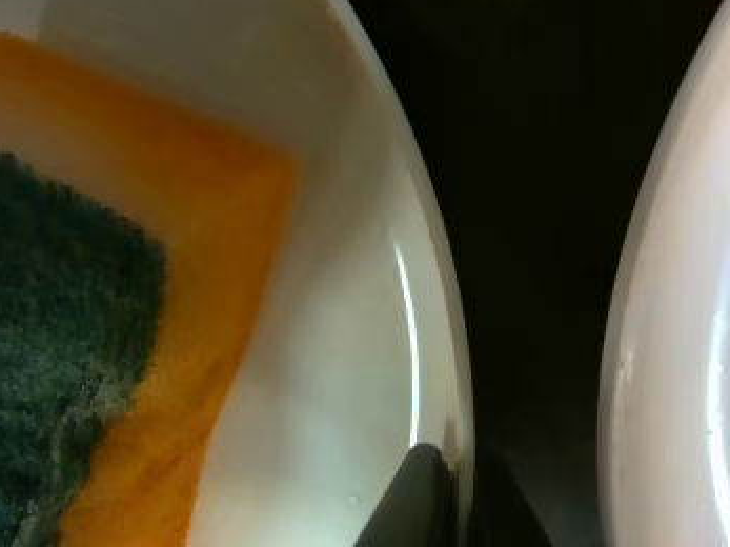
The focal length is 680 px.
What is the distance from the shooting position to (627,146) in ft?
0.269

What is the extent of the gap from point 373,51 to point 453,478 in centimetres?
5.7

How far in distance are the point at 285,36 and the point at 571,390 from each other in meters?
0.063

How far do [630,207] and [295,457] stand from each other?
0.063 m

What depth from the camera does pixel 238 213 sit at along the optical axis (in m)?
0.087

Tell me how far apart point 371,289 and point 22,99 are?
51 mm

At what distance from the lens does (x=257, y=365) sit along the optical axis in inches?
4.21

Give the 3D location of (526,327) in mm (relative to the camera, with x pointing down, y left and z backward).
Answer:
(7, -23, -93)

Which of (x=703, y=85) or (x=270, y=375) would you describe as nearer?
(x=703, y=85)

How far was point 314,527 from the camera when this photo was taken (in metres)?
0.113

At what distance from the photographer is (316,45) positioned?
0.092 m

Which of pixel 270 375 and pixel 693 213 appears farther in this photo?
pixel 270 375

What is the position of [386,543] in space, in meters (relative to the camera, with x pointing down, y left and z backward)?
(0.026, -0.002, -0.068)

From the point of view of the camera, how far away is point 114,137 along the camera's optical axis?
3.52 inches

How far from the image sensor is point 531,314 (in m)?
0.092

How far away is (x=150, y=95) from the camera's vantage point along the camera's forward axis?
0.337 ft

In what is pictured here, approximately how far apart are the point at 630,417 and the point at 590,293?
1.7cm

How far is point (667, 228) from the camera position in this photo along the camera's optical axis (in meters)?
0.080

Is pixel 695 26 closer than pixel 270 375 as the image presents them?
Yes

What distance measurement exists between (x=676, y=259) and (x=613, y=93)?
0.073ft

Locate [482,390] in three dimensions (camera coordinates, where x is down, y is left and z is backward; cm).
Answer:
(1.7, -1.7, -9.8)
